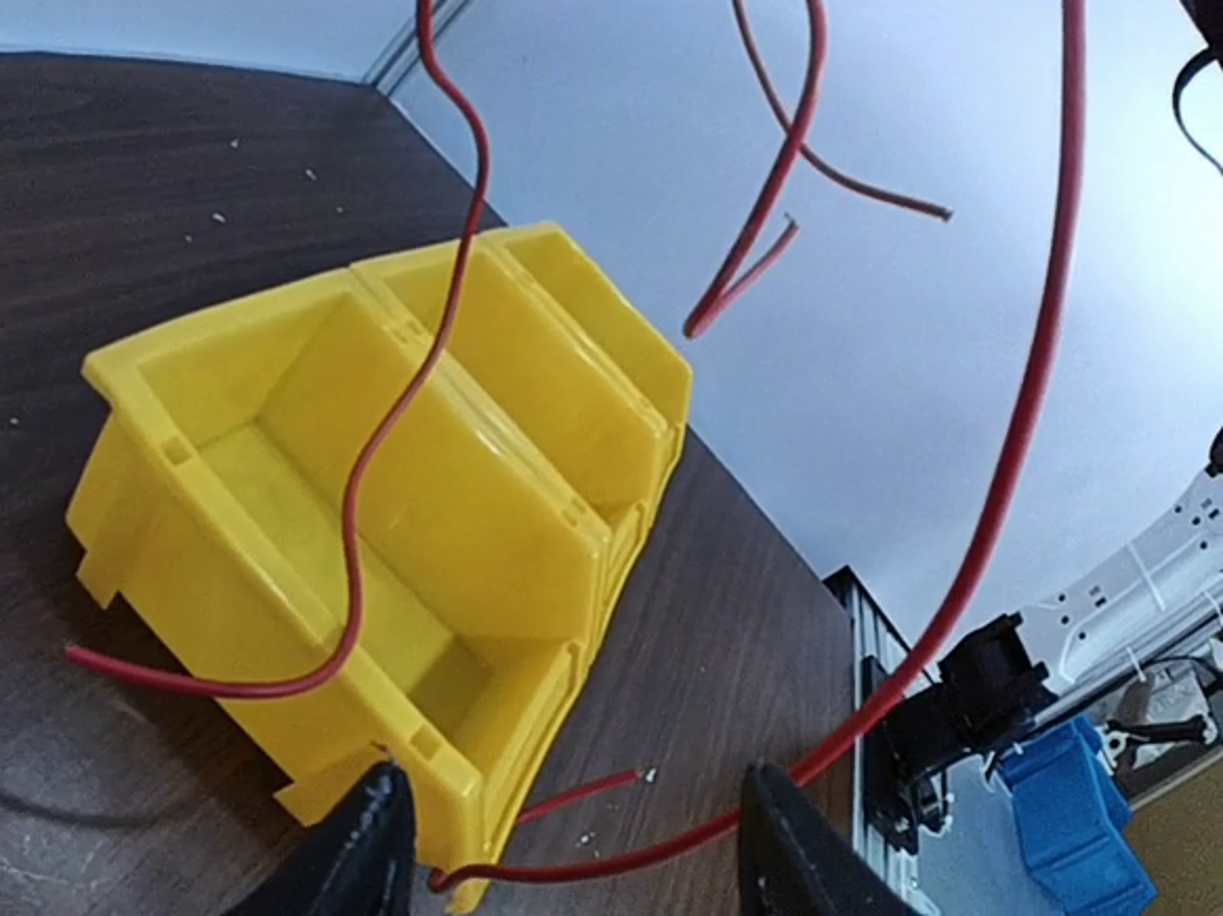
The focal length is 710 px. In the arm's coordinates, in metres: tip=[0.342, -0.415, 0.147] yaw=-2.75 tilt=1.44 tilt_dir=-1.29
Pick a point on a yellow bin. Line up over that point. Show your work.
Yellow bin: pixel (515, 484)
Where the gripper would land: below the image
Offset right in the image ~ 0.022 m
Offset up in the image ~ 0.147 m
Image right, in the arm's axes = (cos(yaw), sin(yaw)) = (cos(-2.75), sin(-2.75)) = (-0.924, -0.382)
Image up, in the arm's axes = (-sin(yaw), cos(yaw)) = (0.382, -0.924)
Move = offset right * image right + offset up * image up = 0.022 * (-0.924, -0.382) + 0.147 * (0.382, -0.924) = (0.036, -0.144) m
Target = tip + move = (0.342, -0.415) + (0.036, -0.144) = (0.378, -0.559) m
Length of the move = sqrt(0.036**2 + (-0.144)**2) = 0.148 m
Lined up before moving (within 0.02 m)? 0.148 >= 0.02, so no
